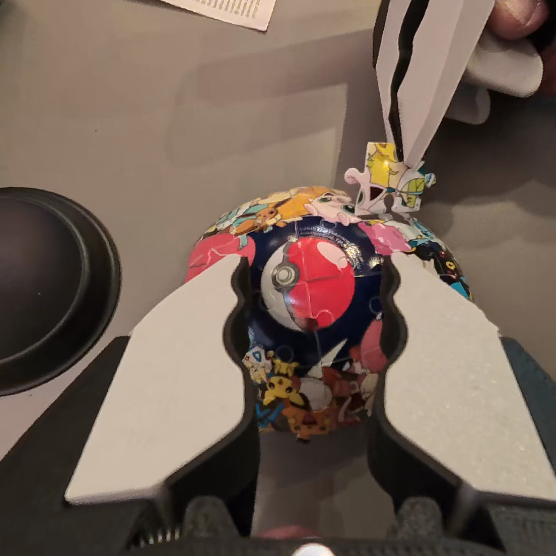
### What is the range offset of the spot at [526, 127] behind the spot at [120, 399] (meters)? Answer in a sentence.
The depth gap between the spot at [120, 399] and the farther spot at [526, 127] is 0.149 m.

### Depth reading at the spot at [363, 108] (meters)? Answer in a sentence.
In this image, the depth of the spot at [363, 108] is roughly 0.226 m.

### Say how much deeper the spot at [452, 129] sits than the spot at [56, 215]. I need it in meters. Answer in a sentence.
The front-to-back separation from the spot at [56, 215] back to the spot at [452, 129] is 0.043 m.

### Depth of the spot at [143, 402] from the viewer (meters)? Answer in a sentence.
In camera coordinates, the spot at [143, 402] has a depth of 0.078 m.

